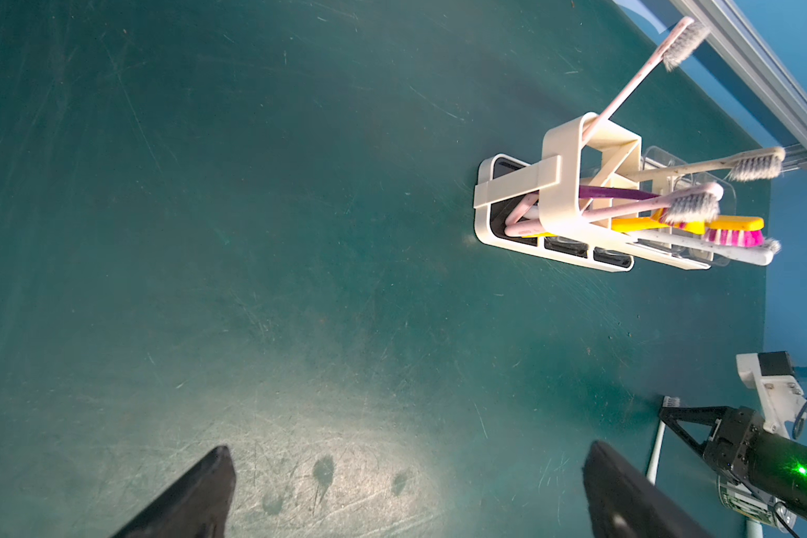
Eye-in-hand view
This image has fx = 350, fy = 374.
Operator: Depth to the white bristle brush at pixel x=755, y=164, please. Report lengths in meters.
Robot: 0.197 m
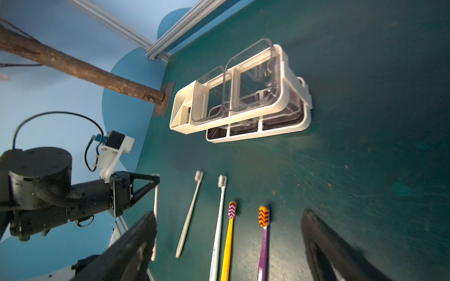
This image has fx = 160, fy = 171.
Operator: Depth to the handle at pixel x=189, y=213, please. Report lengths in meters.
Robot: 0.367 m
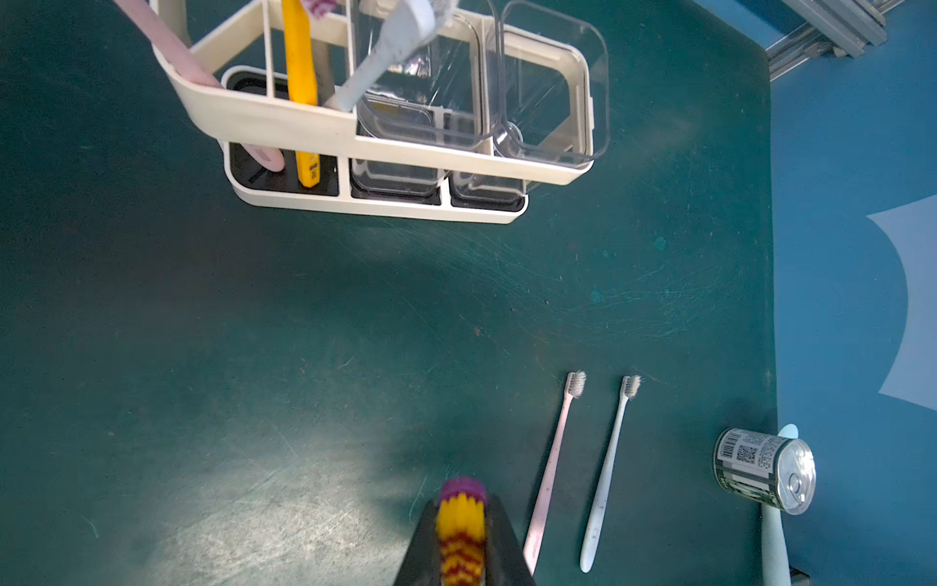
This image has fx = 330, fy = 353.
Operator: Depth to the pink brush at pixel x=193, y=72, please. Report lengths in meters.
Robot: 0.122 m
